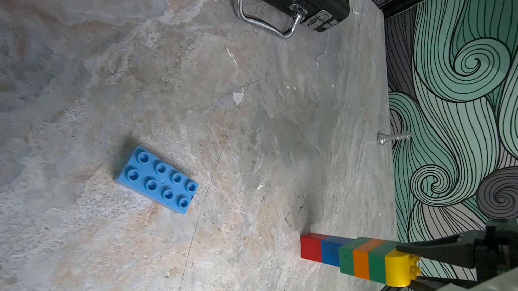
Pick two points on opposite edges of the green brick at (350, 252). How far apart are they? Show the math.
Real size ≈ 4.9 cm
Edge pixels: (341, 272), (357, 238)
Size in pixels = √((357 − 341)² + (272 − 238)²) = 38 px
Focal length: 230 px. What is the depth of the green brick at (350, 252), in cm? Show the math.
Distance from the camera = focal length × real size ÷ size in pixels = 230 × 4.9 ÷ 38 = 29.7 cm
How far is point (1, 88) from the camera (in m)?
0.156
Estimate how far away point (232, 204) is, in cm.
28.2
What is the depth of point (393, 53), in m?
0.714
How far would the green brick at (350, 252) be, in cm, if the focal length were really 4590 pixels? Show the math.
Distance from the camera = focal length × real size ÷ size in pixels = 4590 × 4.9 ÷ 38 = 591.9 cm
